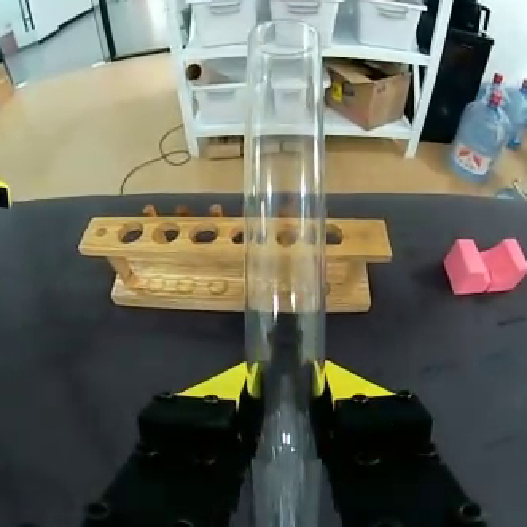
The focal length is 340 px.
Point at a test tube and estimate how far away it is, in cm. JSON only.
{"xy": [282, 190], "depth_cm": 9.9}
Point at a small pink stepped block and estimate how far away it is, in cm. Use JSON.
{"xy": [495, 269], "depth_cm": 30.4}
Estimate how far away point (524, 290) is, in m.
0.314
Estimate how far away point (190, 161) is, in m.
1.648
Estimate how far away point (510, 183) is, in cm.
163.3
